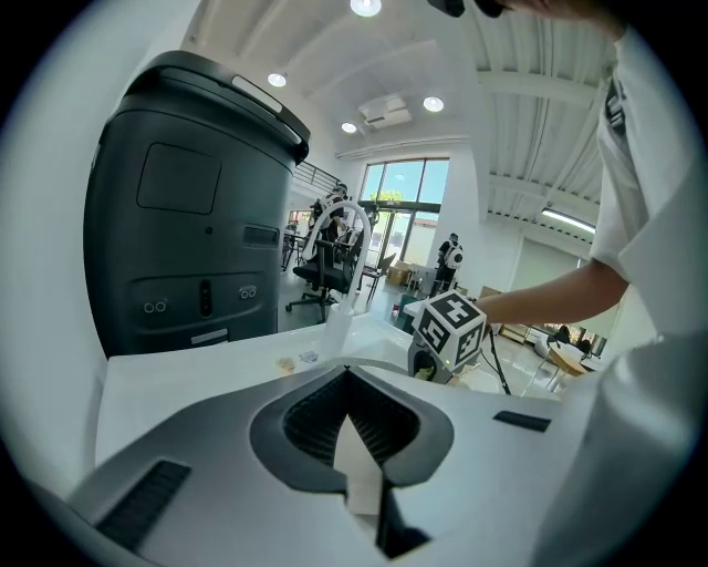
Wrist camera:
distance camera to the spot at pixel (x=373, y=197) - 5.60 metres.
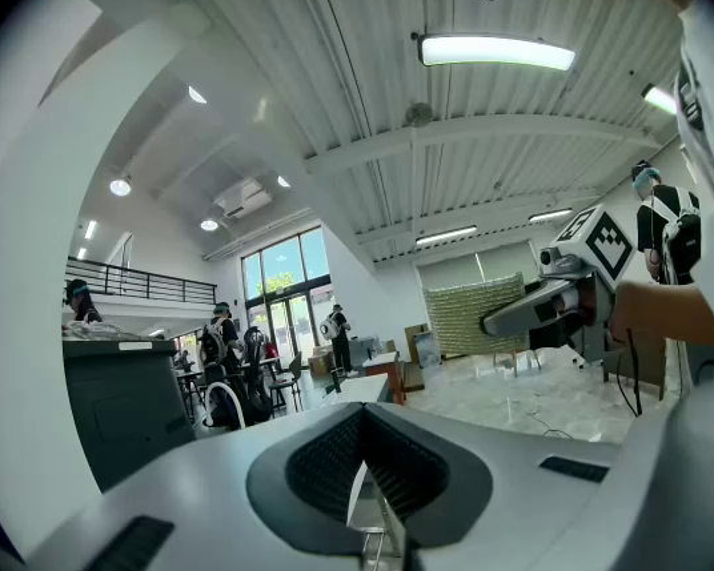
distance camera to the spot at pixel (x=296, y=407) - 2.57 metres.
